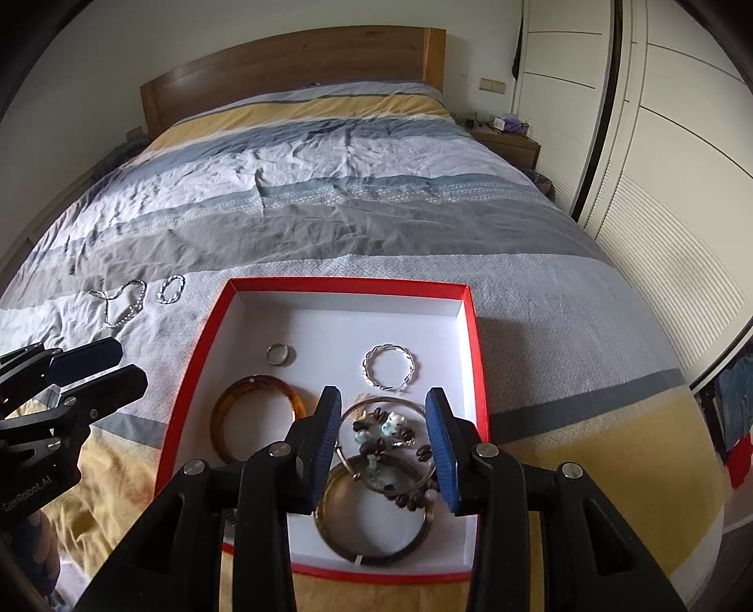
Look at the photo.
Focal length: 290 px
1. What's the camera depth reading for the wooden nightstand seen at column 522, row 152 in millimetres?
1232
